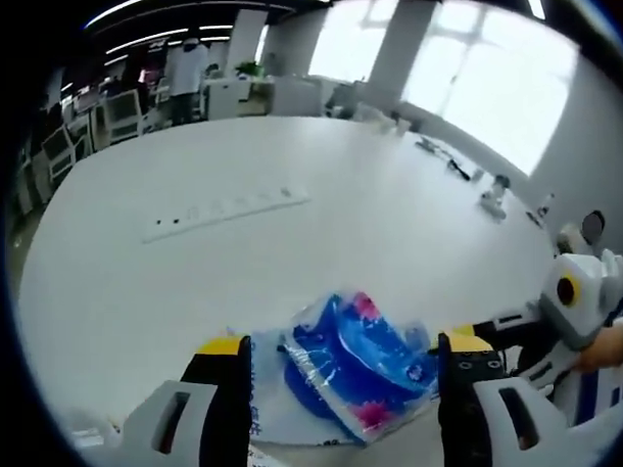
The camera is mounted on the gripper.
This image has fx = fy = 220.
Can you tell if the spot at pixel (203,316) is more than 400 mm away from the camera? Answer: nope
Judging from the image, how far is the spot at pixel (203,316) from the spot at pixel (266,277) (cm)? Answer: 8.9 cm
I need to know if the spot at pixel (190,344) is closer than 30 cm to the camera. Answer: yep
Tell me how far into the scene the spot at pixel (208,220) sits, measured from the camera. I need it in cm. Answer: 30.7 cm
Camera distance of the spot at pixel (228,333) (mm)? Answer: 194 mm
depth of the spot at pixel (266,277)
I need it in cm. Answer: 25.4 cm
